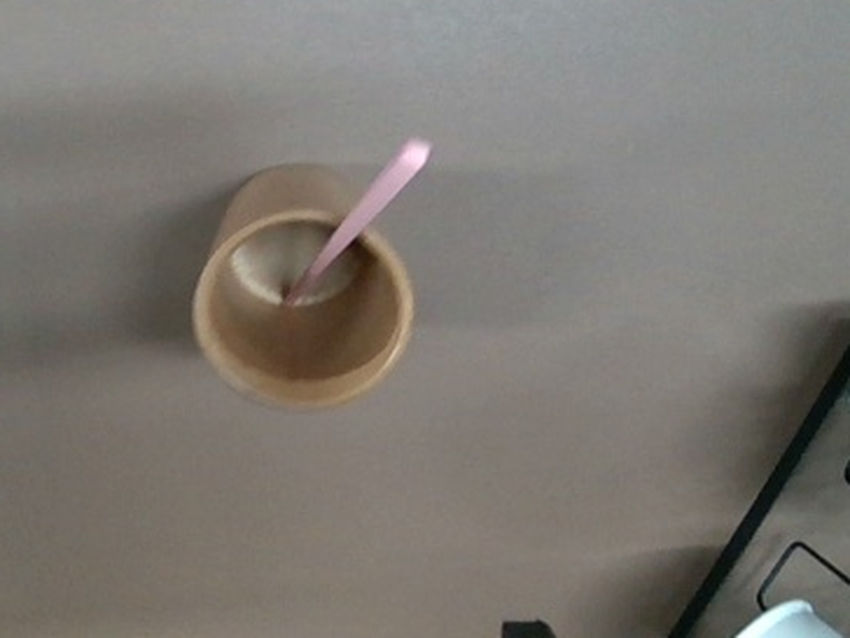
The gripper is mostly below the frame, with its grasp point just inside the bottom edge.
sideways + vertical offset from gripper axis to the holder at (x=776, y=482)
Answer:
Go 28 centimeters to the right and 8 centimeters down.
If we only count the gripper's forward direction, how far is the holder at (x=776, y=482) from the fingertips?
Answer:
33 centimeters or so.
